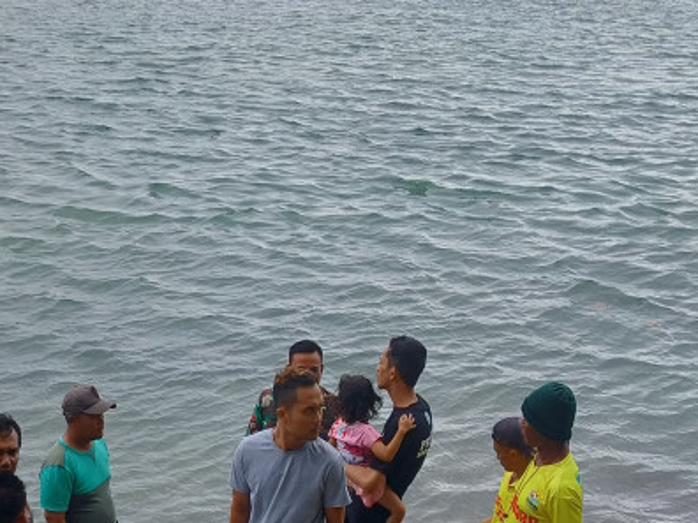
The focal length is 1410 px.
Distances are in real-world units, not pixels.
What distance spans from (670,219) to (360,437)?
11852 mm

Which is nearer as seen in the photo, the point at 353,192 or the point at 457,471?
the point at 457,471

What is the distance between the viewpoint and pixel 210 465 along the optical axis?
1069 cm

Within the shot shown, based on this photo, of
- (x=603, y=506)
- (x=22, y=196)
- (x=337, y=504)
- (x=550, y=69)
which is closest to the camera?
(x=337, y=504)

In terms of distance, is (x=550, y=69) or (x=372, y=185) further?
(x=550, y=69)

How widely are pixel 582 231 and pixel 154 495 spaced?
8672 millimetres

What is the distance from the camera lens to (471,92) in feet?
88.7

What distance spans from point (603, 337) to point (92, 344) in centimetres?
489

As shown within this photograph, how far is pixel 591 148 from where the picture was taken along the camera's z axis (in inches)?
877

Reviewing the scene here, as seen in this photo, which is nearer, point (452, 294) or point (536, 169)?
point (452, 294)

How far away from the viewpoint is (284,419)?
6.02 metres

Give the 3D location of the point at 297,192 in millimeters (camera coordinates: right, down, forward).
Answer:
(-685, -903, 18542)

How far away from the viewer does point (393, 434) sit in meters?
6.98

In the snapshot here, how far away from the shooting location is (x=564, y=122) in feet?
79.7

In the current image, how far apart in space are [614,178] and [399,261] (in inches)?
219

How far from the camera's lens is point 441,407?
12054 millimetres

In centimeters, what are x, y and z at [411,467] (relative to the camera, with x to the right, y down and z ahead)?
(30, 102, 711)

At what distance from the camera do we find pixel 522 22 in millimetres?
38114

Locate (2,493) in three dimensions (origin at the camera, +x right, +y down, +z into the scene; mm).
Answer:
(-1214, 821, 4877)

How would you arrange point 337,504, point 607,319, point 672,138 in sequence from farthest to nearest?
point 672,138
point 607,319
point 337,504

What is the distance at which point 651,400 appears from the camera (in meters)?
12.6

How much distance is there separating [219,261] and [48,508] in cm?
913

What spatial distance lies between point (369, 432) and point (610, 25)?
106ft
